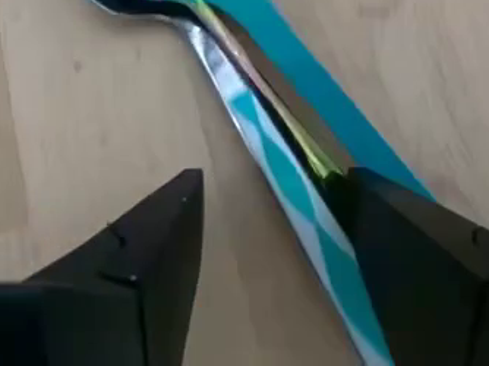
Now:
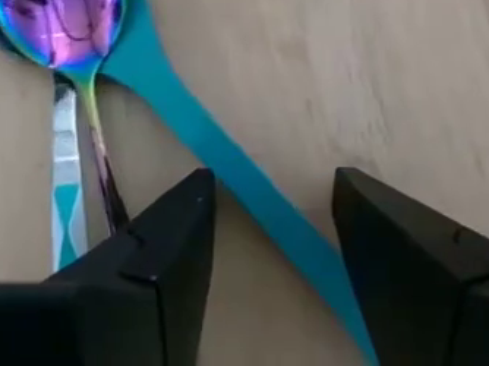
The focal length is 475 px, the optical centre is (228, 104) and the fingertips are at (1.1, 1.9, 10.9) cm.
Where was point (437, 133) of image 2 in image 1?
out of view
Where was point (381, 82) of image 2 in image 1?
[455, 104]
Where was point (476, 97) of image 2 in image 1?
out of view
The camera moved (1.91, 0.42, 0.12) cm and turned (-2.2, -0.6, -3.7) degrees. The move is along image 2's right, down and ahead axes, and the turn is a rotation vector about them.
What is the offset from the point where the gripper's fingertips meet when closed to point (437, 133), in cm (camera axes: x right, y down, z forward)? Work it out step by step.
Same point in image 1: out of view, so can't triangulate
Depth by eye ≈ 10.6 cm
Right of the camera = (x − centre x) × depth ÷ focal length = (437 − 228) × 10.6 ÷ 475 = 4.7 cm
Down from the camera = (y − centre y) × depth ÷ focal length = (133 − 104) × 10.6 ÷ 475 = 0.6 cm
Offset = (right, down, depth) − fingertips = (4.7, 0.6, 10.6) − (1.1, 1.9, 10.9) = (3.6, -1.3, -0.3) cm
If I closed now, would that point be between the fingertips? maybe
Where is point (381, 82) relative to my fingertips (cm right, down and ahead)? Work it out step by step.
Same point in image 1: (455, 104)
Lens distortion: small
With the camera's turn undone = (455, 104) rotated by (2.2, 0.6, 3.7) degrees = (461, 101)
Shift in x = 461 − 381 = 80 px
Pixels from centre = 461 − 228 = 233 px
Depth = (focal length × move right − pixels from centre × move ahead) ÷ shift = (475 × 1.91 − 233 × 0.12) ÷ 80 = (907.25 − 27.96) ÷ 80 = 879.29 ÷ 80 = 11.0 cm
Right of the camera = (x − centre x) × depth ÷ focal length = (381 − 228) × 11.0 ÷ 475 = 3.5 cm
Down from the camera = (y − centre y) × depth ÷ focal length = (82 − 104) × 11.0 ÷ 475 = -0.5 cm
Offset = (right, down, depth) − fingertips = (3.5, -0.5, 11.0) − (1.1, 1.9, 10.9) = (2.4, -2.4, 0.1) cm
If I closed now, would that point be between the fingertips? no
